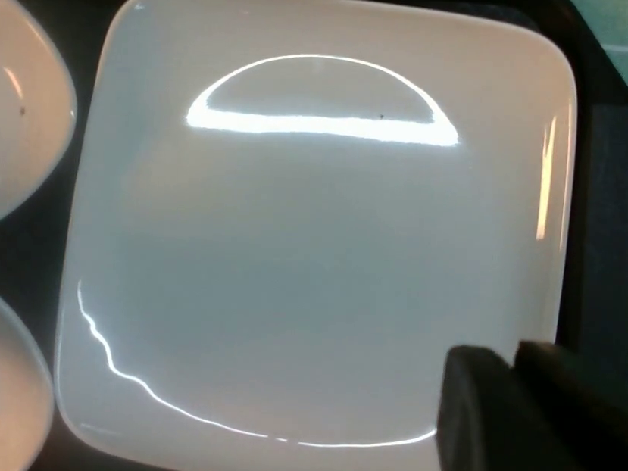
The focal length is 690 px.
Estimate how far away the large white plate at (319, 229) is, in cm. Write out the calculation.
Actual size ~ 24.2 cm
Edges: (72, 215), (562, 269)
Size in pixels = sqrt((562 - 72)**2 + (269 - 215)**2) = 493 px
Depth = focal length * actual size / size in pixels = 690 * 24.2 / 493 = 33.9 cm
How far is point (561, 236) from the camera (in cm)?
33.5
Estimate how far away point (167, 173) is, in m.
0.351
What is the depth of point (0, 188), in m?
0.347
